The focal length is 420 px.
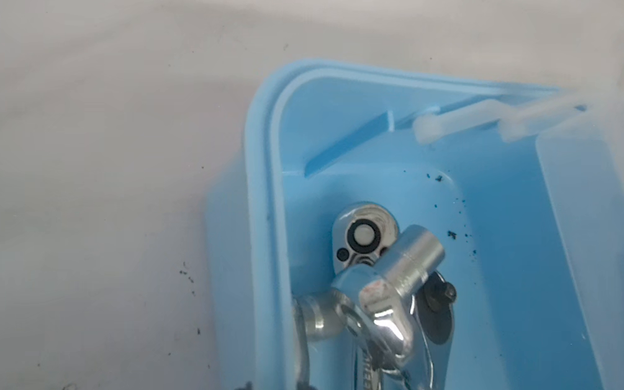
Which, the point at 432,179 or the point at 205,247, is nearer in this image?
the point at 205,247

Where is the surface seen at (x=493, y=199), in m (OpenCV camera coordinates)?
(0.086, 0.001, 0.209)

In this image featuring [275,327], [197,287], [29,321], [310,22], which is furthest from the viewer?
[310,22]

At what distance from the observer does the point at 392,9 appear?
0.243 m

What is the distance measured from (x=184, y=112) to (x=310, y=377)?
0.108 metres

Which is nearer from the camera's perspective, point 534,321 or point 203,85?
point 203,85

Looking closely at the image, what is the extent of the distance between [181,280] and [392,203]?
101 millimetres

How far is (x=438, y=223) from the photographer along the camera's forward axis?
21.0 centimetres

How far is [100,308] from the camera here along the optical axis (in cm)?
13.5

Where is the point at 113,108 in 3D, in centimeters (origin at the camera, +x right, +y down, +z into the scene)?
(-7.6, -3.1, 15.1)

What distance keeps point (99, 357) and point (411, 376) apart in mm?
116

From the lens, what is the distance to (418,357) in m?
0.172

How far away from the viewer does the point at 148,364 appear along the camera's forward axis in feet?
0.455

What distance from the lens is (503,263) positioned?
0.208m

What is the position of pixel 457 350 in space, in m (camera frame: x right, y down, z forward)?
(0.064, 0.065, 0.199)

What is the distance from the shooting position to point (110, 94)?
0.498ft

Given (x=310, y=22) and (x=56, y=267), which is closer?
(x=56, y=267)

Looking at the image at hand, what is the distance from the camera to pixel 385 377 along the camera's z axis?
0.172 m

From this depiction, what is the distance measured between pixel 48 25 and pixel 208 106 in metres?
0.066

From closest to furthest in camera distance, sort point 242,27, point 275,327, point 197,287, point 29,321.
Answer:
point 275,327, point 29,321, point 197,287, point 242,27

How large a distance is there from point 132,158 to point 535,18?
0.306 metres

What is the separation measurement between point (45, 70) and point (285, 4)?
114 mm

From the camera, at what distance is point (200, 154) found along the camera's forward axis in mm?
164
